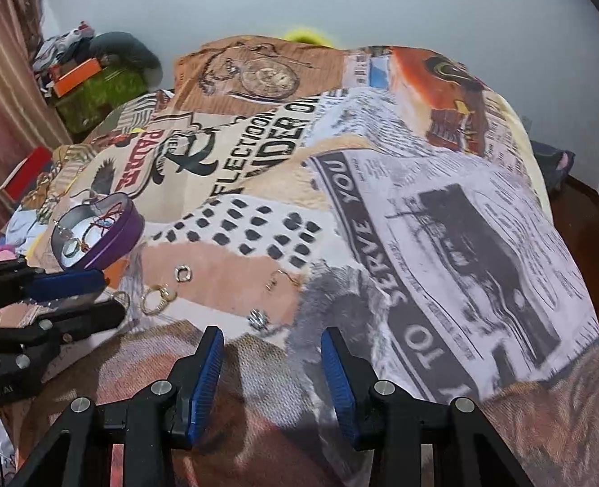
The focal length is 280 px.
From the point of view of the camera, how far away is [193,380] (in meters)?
0.08

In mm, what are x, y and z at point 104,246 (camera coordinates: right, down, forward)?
(-168, -1, 199)

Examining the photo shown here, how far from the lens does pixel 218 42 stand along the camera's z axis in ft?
1.83

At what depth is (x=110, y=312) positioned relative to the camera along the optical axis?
0.12 meters

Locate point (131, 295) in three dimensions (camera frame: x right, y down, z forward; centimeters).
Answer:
(-10.8, 3.2, 15.3)

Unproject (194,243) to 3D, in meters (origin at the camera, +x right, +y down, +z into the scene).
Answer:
(-0.069, -0.001, 0.173)

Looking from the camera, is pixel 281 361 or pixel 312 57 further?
pixel 312 57

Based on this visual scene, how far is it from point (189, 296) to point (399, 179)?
0.627ft

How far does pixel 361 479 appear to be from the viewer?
0.07m

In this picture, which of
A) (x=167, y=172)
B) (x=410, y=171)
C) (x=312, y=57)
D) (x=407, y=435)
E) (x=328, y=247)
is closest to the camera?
(x=407, y=435)

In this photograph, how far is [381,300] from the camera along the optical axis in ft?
0.51

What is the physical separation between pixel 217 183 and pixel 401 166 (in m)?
0.18

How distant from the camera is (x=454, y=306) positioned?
14.9 cm

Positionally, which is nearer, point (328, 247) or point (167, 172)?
point (328, 247)

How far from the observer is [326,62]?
1.970ft

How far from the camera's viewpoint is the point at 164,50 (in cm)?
121.5

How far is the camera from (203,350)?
93 millimetres

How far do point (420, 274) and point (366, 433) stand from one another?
129 mm

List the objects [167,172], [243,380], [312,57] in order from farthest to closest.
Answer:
[312,57]
[167,172]
[243,380]

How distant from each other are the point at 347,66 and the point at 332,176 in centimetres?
57.2

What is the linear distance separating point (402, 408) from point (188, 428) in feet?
0.20

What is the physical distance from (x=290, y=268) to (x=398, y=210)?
10.4 cm

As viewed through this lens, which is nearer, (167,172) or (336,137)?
(336,137)
